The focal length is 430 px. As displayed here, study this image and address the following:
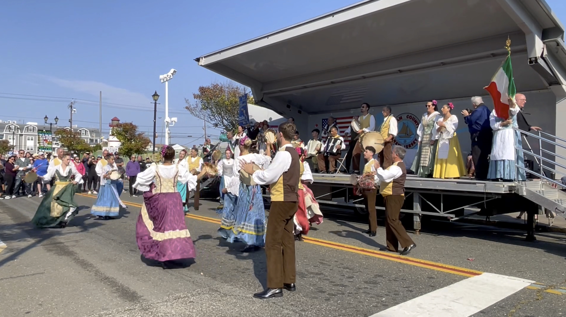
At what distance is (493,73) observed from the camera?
10273 mm

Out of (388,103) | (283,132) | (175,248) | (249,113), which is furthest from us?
(249,113)

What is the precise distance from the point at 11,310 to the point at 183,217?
232 centimetres

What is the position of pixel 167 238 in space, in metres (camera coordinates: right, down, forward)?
(-1.52, 1.06, 5.71)

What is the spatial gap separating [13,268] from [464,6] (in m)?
8.82

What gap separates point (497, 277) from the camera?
5.36 m

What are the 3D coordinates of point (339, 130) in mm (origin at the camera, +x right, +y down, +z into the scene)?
(1910, -940, 14547)

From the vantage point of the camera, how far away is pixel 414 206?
8.52 metres

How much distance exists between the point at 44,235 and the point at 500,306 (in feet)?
25.9

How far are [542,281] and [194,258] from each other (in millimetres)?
4402

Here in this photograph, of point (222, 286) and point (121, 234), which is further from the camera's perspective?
point (121, 234)

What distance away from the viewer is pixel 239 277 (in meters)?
5.28

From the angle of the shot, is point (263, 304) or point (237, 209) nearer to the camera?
point (263, 304)

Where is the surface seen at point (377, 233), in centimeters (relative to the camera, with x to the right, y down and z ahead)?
(191, 151, 875)

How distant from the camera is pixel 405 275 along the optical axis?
5426 mm

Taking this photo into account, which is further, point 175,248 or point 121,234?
point 121,234

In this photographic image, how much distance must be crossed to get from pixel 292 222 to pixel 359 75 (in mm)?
8146

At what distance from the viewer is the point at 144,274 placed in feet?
17.7

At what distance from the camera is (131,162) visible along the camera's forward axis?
1802 centimetres

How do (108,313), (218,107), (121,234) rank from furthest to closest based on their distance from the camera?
(218,107), (121,234), (108,313)

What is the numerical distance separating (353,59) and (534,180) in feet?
18.5

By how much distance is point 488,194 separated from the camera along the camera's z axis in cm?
763

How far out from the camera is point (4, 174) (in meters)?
18.7
